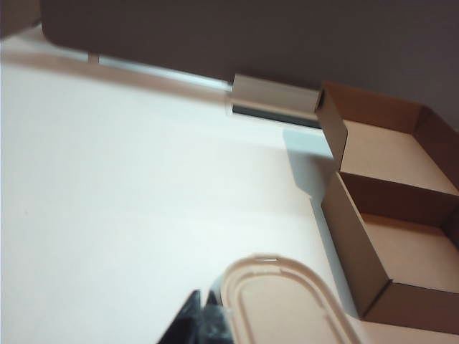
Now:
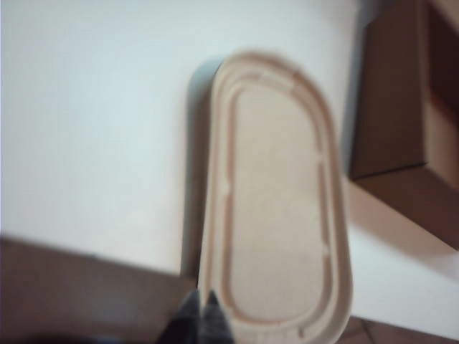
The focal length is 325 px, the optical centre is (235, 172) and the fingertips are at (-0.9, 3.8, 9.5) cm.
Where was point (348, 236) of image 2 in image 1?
out of view
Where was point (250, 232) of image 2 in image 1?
out of view
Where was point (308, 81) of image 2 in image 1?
[288, 261]
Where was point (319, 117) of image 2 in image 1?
[310, 281]
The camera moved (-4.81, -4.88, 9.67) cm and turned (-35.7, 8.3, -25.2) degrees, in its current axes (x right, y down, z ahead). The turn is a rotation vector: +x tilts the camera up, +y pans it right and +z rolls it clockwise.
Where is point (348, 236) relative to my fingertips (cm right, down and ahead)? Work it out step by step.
Same point in image 1: out of view, so can't triangulate
Depth ≈ 24.4 cm
Right of the camera = (x − centre x) × depth / focal length = (348 − 235) × 24.4 / 325 = 8.5 cm
Down from the camera = (y − centre y) × depth / focal length = (236 − 172) × 24.4 / 325 = 4.8 cm
From the fingertips = (right, down, depth) − fingertips = (8.5, 4.8, 24.4) − (-0.9, 3.8, 9.5) = (9.4, 1.0, 14.9) cm
Would closing now pinch that exact spot? no
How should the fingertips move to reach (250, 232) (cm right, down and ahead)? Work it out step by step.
Same point in image 1: out of view, so can't triangulate
Depth ≈ 20.2 cm
Right of the camera = (x − centre x) × depth / focal length = (250 − 235) × 20.2 / 325 = 0.9 cm
Down from the camera = (y − centre y) × depth / focal length = (232 − 172) × 20.2 / 325 = 3.7 cm
From the fingertips = (right, down, depth) − fingertips = (0.9, 3.7, 20.2) − (-0.9, 3.8, 9.5) = (1.8, -0.1, 10.7) cm
Would closing now pinch that exact spot? no
